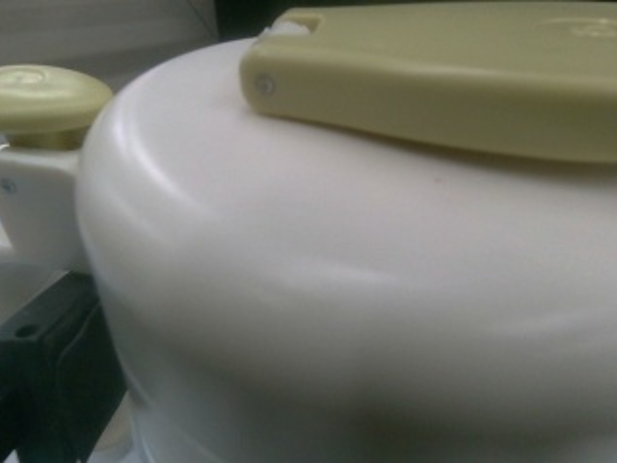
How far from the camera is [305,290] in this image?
0.04m

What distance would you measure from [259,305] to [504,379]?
0.02m

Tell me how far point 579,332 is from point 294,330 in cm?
2.5

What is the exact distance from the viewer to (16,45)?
1097 mm

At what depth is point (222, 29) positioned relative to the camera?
1.35 metres

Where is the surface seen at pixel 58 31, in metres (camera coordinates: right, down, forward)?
(-0.694, -0.555, 1.144)

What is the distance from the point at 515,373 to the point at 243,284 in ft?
0.08

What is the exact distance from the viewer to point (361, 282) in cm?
3.8

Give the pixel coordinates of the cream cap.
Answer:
(475,97)

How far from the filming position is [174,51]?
1.34m

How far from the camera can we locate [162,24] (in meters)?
1.28

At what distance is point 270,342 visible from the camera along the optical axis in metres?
0.04

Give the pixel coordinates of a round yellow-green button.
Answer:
[29, 95]

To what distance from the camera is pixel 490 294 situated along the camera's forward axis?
0.04 metres

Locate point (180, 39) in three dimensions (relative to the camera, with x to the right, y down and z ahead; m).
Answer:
(-0.412, -0.616, 1.332)
